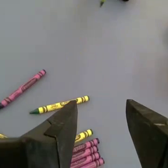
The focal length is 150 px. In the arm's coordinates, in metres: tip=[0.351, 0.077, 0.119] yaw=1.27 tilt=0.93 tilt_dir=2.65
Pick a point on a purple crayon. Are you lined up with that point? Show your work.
Purple crayon: at (21, 90)
Spot straight below the gripper: (72, 140)
Offset right in the image ≈ -0.079 m
Offset up in the image ≈ 0.063 m
Image right, in the arm's axes = (cos(yaw), sin(yaw)) = (cos(1.27), sin(1.27)) = (0.296, 0.955)
Image up, in the arm's axes = (-sin(yaw), cos(yaw)) = (-0.955, 0.296)
Move = offset right × image right + offset up × image up = -0.079 × (0.296, 0.955) + 0.063 × (-0.955, 0.296) = (-0.084, -0.057) m
Target = tip + move = (0.351, 0.077) + (-0.084, -0.057) = (0.267, 0.020) m
Length of the move = √((-0.084)² + (-0.057)²) = 0.102 m
Lined up (within 0.02 m)? 0.102 ≥ 0.02, so no
